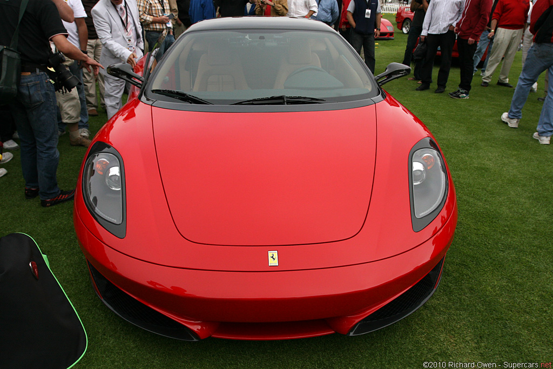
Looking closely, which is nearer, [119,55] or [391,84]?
[119,55]

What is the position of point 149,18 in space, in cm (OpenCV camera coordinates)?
(-178, -232, 514)

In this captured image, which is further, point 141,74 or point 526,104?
point 526,104

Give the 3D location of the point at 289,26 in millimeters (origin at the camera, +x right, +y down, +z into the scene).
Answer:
(96, -1146, 2670)

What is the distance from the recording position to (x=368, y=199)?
5.31 feet

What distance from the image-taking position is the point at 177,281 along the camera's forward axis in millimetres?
1356

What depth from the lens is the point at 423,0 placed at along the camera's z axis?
7.16 m

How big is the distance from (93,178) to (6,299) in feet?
1.98

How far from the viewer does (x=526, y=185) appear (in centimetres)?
328

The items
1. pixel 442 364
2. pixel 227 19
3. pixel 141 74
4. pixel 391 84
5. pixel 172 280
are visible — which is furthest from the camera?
pixel 391 84

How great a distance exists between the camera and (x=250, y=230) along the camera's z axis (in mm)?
1481

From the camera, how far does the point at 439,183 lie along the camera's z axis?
1795 mm

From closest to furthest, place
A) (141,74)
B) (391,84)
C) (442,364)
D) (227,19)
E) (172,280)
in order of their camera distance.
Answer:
(172,280) → (442,364) → (227,19) → (141,74) → (391,84)

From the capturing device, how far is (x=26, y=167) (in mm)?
2941

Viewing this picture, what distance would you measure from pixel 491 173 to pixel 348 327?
2.80 m

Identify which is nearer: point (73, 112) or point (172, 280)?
point (172, 280)

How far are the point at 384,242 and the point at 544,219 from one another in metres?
1.99

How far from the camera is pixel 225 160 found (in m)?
1.74

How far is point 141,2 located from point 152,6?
0.45 ft

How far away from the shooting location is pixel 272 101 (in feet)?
6.85

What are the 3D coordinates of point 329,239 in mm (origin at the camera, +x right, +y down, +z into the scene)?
(210, 218, 1466)

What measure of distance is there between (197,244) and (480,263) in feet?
5.76

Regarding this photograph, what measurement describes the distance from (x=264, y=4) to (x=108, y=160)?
6.03 metres
